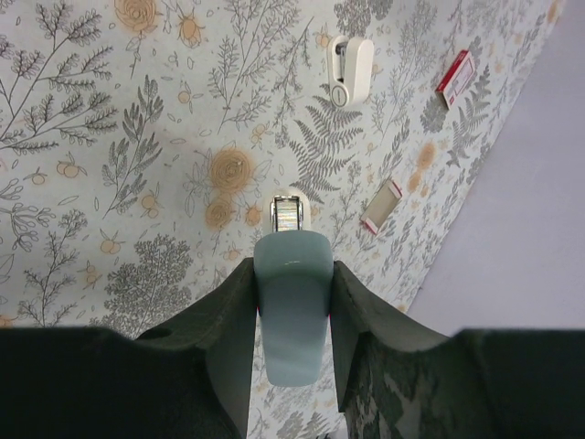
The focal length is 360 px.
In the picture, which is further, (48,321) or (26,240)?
(48,321)

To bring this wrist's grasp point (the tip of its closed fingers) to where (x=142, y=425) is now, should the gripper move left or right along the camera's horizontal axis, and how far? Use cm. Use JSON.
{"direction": "left", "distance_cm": 2.0}

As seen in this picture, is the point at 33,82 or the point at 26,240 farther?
the point at 26,240

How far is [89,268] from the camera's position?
0.285 meters

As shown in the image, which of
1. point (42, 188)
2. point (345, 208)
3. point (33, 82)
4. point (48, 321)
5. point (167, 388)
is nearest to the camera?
point (167, 388)

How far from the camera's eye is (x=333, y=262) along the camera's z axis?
13.1 centimetres

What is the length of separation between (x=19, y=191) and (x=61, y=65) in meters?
0.088

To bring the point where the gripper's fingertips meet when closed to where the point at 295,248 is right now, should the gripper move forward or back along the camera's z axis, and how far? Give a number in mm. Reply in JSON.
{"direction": "back", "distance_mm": 25}

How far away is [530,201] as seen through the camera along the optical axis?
57.4cm

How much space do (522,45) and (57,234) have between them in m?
0.689

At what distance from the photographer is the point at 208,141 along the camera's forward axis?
1.009 feet

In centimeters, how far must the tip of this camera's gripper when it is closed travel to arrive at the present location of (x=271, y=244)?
2.5

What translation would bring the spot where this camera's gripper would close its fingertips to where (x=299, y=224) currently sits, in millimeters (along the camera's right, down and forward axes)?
(3, -18, 37)

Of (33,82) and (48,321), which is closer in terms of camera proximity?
(33,82)

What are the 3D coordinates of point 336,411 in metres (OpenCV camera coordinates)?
(0.074, 0.339, 0.643)

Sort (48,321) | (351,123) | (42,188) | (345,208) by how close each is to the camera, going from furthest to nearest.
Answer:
(345,208)
(351,123)
(48,321)
(42,188)

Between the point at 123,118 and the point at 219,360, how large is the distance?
24.0 centimetres

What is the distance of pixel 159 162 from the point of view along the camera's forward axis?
0.948ft

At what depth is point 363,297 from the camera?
10.0 centimetres

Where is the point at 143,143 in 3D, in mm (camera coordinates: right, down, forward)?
(-118, -62, 276)

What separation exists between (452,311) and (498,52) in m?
0.421

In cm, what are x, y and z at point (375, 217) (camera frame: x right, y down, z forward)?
(10.9, -0.9, 49.3)

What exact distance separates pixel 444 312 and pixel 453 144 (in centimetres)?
28.8

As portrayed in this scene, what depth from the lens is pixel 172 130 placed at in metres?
0.286

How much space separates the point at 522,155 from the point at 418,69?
294 mm

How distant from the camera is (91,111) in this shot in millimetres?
247

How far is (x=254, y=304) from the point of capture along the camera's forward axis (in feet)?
0.430
